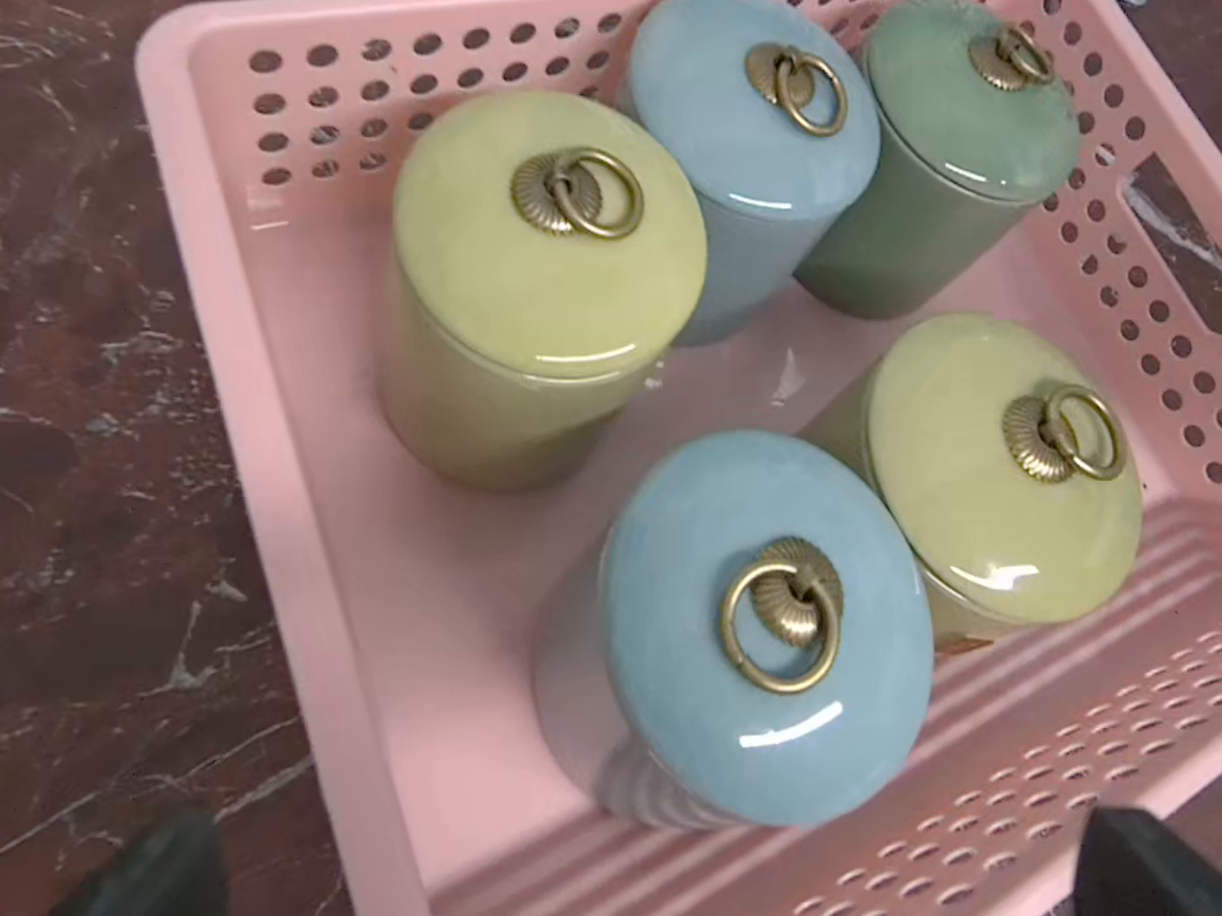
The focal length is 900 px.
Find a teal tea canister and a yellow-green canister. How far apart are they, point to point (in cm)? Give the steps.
Teal tea canister: at (967, 92), depth ~ 28.6 cm
Yellow-green canister: at (547, 226), depth ~ 21.1 cm
Difference across the image ~ 13.4 cm
Depth difference = 28.6 - 21.1 = 7.5 cm
Total distance = sqrt(difference across the image**2 + depth difference**2) = sqrt(13.4**2 + 7.5**2) = 15.4 cm
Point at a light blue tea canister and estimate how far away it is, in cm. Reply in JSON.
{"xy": [735, 662], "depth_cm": 18.0}
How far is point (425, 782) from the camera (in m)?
0.240
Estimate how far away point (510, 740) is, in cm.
25.1
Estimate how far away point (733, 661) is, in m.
0.180
